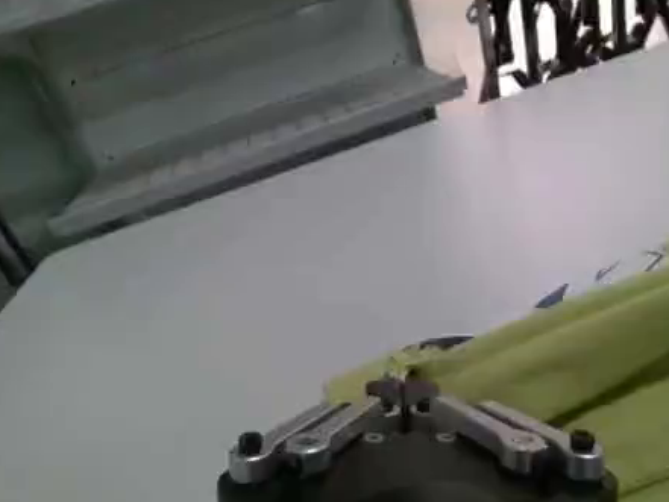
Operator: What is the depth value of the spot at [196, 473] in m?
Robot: 0.244 m
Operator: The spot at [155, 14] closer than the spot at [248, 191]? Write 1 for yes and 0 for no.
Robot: 0
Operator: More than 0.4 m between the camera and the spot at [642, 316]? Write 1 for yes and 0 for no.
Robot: 0
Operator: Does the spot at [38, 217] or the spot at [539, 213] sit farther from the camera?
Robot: the spot at [38, 217]
